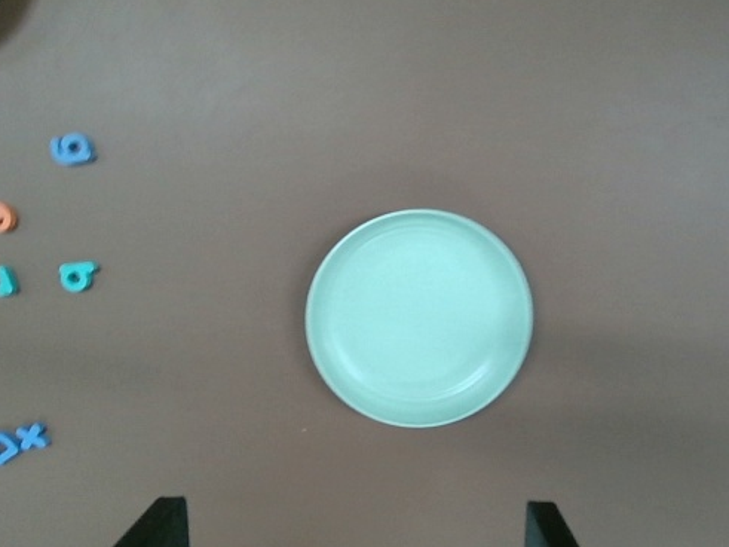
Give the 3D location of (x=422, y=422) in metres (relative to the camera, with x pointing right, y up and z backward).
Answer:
(0.054, -0.138, -0.524)

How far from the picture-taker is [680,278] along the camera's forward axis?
20.02 inches

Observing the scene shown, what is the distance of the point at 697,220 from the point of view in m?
0.50

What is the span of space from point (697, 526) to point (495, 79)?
0.48 m

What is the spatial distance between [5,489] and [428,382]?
440 millimetres

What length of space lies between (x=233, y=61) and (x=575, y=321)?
1.251 ft

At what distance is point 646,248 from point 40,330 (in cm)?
56.9

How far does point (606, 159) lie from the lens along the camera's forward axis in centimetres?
49.8

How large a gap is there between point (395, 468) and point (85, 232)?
36.5 centimetres

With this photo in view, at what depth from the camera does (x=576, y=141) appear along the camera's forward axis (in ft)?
1.63

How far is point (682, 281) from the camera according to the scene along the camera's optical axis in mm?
509

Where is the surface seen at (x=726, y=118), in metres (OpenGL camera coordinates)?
(0.316, 0.135, -0.486)

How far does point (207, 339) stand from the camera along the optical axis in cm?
54.8

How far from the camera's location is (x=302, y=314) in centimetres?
53.7

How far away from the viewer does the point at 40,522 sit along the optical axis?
0.59 m

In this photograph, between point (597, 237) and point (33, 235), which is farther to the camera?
point (33, 235)

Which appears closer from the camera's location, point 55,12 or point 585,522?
point 55,12

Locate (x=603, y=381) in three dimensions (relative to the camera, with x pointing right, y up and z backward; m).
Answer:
(0.227, -0.102, -0.527)

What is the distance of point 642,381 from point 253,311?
373mm

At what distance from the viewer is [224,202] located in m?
0.53

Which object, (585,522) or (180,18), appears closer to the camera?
(180,18)
